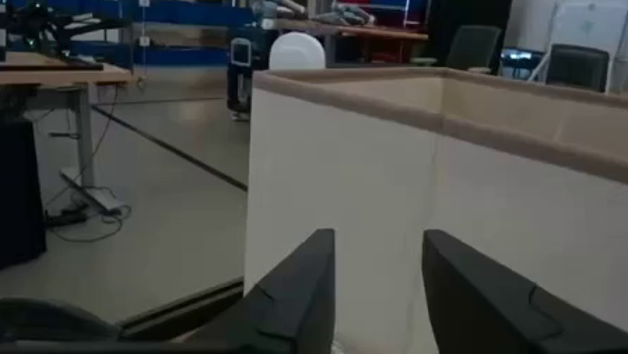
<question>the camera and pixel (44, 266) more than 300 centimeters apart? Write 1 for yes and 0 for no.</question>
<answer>0</answer>
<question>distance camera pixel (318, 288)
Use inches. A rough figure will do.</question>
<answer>Approximately 3 inches.</answer>
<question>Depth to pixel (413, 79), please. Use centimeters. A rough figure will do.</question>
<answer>Roughly 45 centimeters.</answer>
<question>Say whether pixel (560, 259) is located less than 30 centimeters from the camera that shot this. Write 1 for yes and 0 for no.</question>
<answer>1</answer>
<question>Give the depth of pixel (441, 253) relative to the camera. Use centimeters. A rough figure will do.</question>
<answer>I'd estimate 9 centimeters.</answer>
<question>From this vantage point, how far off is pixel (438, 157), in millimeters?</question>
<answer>Approximately 212 millimeters.</answer>
